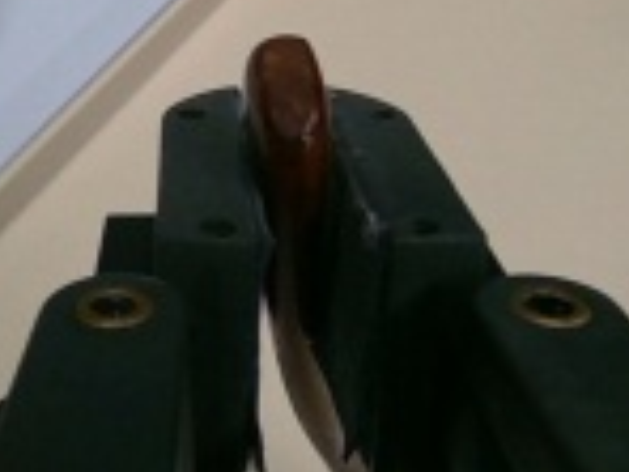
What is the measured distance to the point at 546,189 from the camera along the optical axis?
0.978ft

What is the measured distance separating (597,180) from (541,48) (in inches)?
2.04

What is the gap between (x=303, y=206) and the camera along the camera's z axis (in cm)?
9.7

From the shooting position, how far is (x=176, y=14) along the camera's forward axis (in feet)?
0.863

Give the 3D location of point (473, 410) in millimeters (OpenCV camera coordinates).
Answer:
(13, 14, 80)

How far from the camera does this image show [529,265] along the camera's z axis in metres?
0.282

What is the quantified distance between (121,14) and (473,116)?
117 mm

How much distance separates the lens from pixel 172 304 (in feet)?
0.243

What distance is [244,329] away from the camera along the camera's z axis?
84 mm

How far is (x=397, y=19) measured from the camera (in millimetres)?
308

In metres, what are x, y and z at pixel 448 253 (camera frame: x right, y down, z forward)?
(0.011, 0.001, 0.081)

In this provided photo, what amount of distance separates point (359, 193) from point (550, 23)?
267 millimetres

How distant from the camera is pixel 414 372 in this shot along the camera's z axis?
0.085 metres

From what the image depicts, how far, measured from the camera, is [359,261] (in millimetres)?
87

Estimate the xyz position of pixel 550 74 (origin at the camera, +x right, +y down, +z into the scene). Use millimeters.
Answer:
(80, -56, 322)

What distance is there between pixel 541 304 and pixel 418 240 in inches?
0.44
